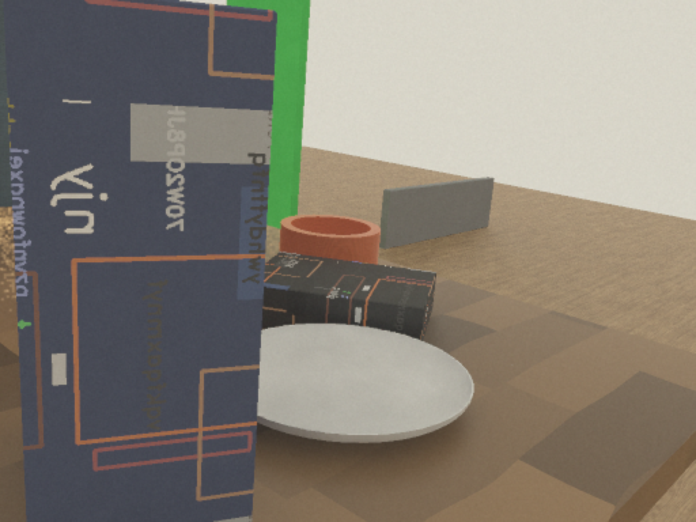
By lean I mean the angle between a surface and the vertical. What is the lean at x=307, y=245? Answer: 0°
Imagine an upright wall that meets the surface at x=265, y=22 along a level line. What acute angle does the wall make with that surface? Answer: 0°
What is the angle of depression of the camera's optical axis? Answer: 15°
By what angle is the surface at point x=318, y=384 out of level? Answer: 0°
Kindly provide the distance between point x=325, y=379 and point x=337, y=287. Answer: 10.4 cm
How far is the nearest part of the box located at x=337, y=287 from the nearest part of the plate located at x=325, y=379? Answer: 0.6 cm
